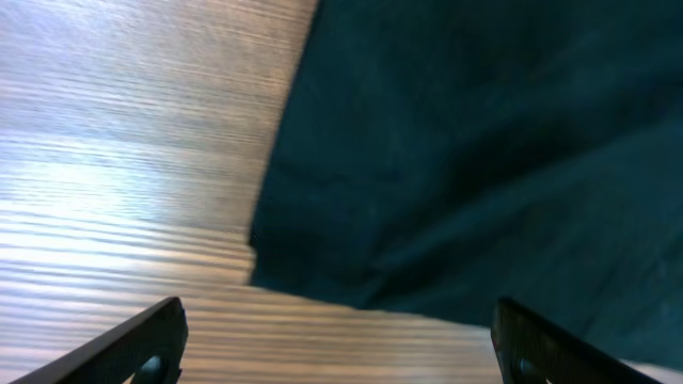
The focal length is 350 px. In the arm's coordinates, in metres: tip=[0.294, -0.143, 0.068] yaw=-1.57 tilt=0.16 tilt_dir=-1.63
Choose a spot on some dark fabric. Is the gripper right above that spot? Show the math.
Dark fabric: at (473, 182)
Going straight down, the gripper lands at: (315, 192)
Gap right in the image ≈ 0.079 m
Gap up in the image ≈ 0.000 m
Image right, in the arm's axes = (cos(yaw), sin(yaw)) = (cos(-1.57), sin(-1.57)) = (0.001, -1.000)
Image up, in the arm's axes = (-sin(yaw), cos(yaw)) = (1.000, 0.001)
Move = gap right · image right + gap up · image up = 0.079 · (0.001, -1.000) + 0.000 · (1.000, 0.001) = (0.000, -0.079) m
Target = tip + move = (0.294, -0.143) + (0.000, -0.079) = (0.294, -0.222) m
Distance to move = √(0.000² + (-0.079)²) = 0.079 m
Lined up (within 0.02 m)? 0.079 ≥ 0.02, so no
